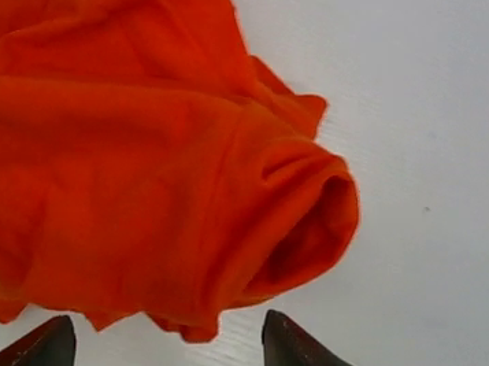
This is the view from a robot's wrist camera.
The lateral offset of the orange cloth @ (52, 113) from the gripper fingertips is 4.6 cm left.
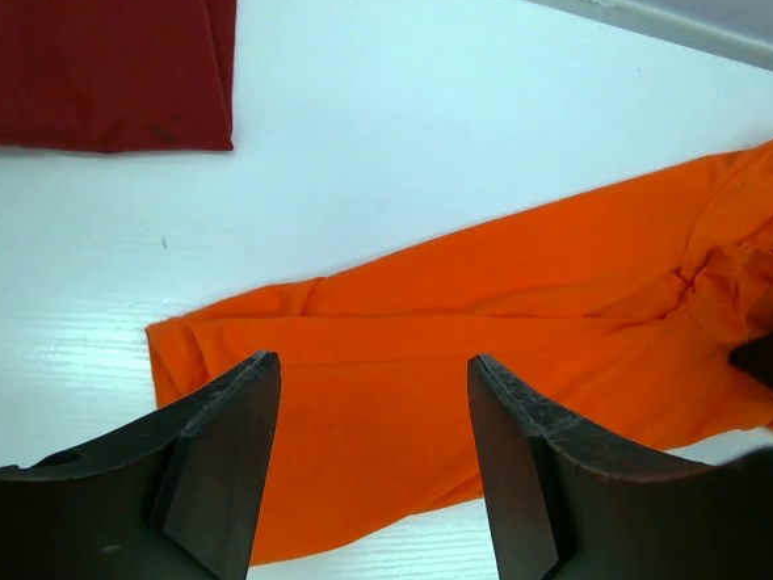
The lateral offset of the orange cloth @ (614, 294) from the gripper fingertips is 17.7 cm right.
